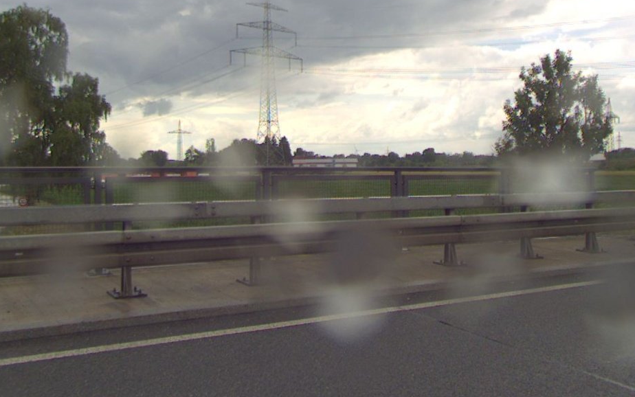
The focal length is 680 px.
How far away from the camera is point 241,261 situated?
785 cm

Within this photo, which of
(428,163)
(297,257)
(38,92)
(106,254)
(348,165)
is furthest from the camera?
(38,92)

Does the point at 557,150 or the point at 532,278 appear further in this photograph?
the point at 557,150

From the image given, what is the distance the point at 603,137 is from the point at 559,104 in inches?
166

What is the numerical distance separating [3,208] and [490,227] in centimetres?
545

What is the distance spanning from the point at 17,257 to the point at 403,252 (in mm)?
4903

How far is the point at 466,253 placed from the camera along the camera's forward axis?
8.82 m

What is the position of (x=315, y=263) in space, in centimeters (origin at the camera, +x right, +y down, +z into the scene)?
(-3, 72, 794)

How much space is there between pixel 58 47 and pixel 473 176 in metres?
43.4

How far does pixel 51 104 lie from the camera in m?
45.5

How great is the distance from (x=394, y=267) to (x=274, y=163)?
6.06 feet

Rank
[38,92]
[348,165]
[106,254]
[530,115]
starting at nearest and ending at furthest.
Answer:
1. [106,254]
2. [348,165]
3. [530,115]
4. [38,92]

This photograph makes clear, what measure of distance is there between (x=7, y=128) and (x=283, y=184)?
142 ft

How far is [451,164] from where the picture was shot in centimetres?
975

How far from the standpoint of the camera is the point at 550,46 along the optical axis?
38958 millimetres

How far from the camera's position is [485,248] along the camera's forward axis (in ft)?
30.2

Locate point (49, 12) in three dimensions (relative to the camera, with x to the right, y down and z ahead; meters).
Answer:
(-19.05, -12.68, 46.61)

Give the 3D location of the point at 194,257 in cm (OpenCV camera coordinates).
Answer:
(-115, 52, 635)

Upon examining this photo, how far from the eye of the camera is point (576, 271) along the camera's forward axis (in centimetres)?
826

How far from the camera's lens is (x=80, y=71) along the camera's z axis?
4649 centimetres

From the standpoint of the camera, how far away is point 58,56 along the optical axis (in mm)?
50516

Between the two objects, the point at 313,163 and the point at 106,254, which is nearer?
the point at 106,254
